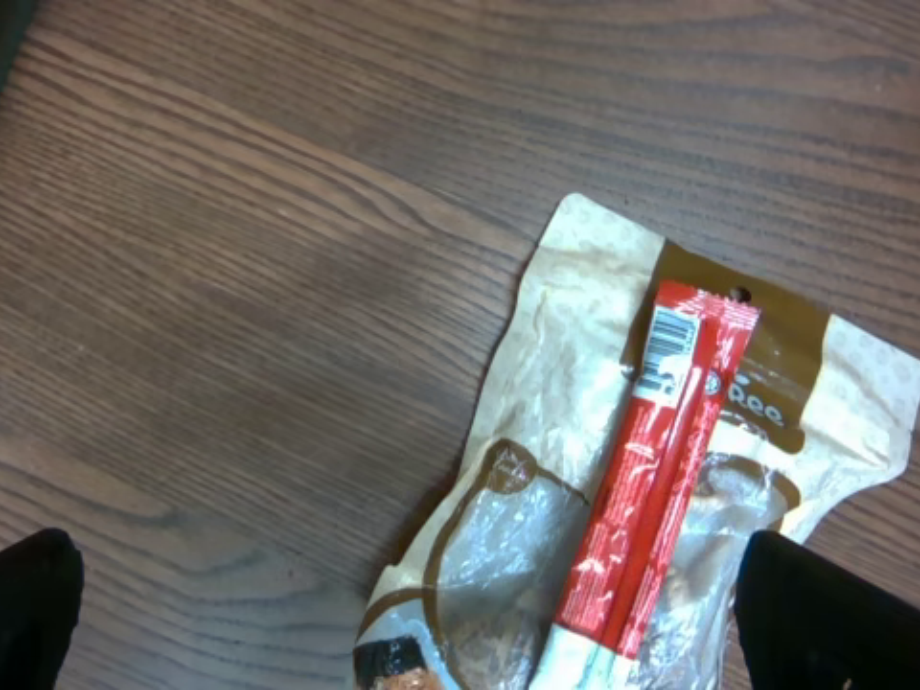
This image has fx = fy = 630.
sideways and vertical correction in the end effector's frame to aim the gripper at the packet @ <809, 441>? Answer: right: 14.9 cm / down: 5.7 cm
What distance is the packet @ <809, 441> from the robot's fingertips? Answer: 19.7 cm
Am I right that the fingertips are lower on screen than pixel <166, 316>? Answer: yes
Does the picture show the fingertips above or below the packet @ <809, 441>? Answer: below
